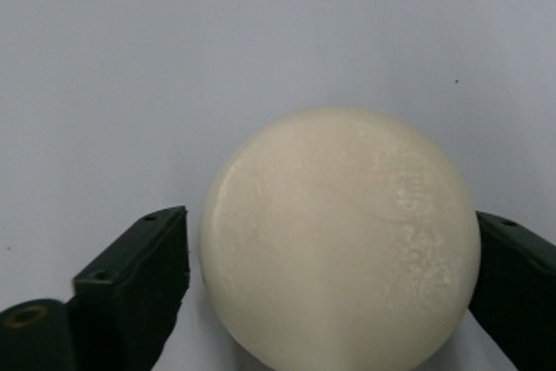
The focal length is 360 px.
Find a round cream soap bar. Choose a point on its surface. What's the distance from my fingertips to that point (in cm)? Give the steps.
Where the fingertips would meet: at (315, 221), depth ≈ 11.2 cm
Round cream soap bar: at (339, 229), depth ≈ 7.6 cm
Ahead = object depth - fingertip depth = 7.6 - 11.2 = -3.6 cm
Right of the fingertips ≈ 0.2 cm
Down from the fingertips ≈ 0.0 cm
Straight-line distance = √(ahead² + right² + down²) = √((-3.6)² + 0.2² + 0.0²) = 3.6 cm
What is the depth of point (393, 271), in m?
0.074
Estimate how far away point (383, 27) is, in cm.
12.5
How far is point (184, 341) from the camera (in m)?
0.108
